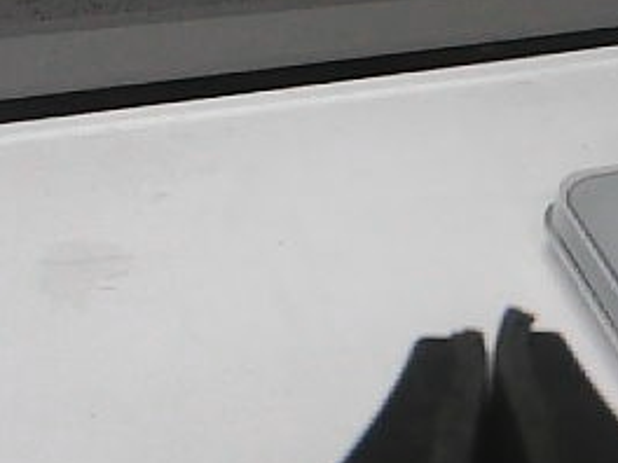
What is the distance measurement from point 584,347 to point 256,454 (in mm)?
141

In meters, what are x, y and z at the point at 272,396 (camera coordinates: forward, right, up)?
(0.467, -0.013, -0.065)

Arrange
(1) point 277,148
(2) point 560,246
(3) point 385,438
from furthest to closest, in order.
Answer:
(1) point 277,148
(2) point 560,246
(3) point 385,438

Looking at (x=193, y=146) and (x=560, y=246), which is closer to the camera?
(x=560, y=246)

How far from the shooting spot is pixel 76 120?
631 mm

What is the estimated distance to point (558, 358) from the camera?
115mm

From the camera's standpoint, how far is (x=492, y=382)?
123 millimetres

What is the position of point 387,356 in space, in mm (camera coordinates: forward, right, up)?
(482, 33, -52)

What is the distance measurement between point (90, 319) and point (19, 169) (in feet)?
0.400

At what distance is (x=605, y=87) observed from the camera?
0.643 meters

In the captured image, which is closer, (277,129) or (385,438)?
(385,438)

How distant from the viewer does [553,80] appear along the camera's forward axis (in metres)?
0.652

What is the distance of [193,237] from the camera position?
1.800ft

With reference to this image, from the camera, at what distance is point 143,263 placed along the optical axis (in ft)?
1.754

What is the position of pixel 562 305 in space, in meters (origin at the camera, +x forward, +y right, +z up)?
(0.500, 0.111, -0.033)

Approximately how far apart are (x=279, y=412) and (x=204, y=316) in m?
0.066

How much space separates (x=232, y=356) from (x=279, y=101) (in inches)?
7.81

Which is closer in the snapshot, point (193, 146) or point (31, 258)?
point (31, 258)

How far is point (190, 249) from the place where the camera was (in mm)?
541

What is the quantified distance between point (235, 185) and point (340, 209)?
2.19 inches

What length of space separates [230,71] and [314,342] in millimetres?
211

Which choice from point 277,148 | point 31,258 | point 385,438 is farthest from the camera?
point 277,148

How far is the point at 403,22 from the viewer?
0.647 metres
